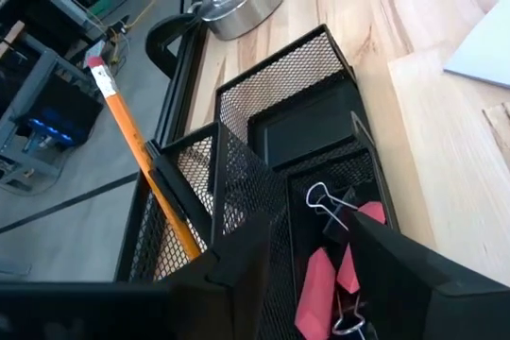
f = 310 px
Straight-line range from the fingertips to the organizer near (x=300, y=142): 14.1 cm.
